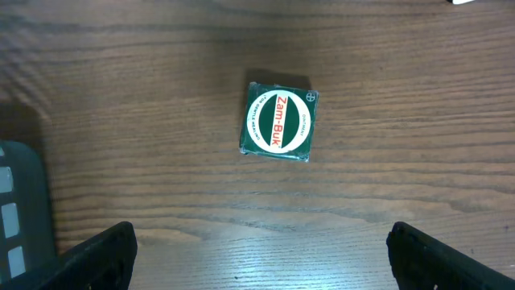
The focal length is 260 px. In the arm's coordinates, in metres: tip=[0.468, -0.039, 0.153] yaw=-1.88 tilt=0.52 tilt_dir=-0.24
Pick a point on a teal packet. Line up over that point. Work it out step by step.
Teal packet: at (278, 129)
Where the gripper would land: (264, 189)
Gap right in the picture ~ 0.012 m
Gap up in the picture ~ 0.055 m
Picture right, in the arm's axes = (cos(yaw), sin(yaw)) = (cos(-1.88), sin(-1.88)) = (-0.304, -0.953)
Picture up, in the arm's axes = (-sin(yaw), cos(yaw)) = (0.953, -0.304)
Move = gap right * picture right + gap up * picture up = 0.012 * (-0.304, -0.953) + 0.055 * (0.953, -0.304) = (0.049, -0.028) m
Goal = tip + move = (0.468, -0.039) + (0.049, -0.028) = (0.517, -0.067) m
Distance to move = sqrt(0.049**2 + (-0.028)**2) = 0.056 m
Lined up already (within 0.02 m)? 0.056 >= 0.02, so no
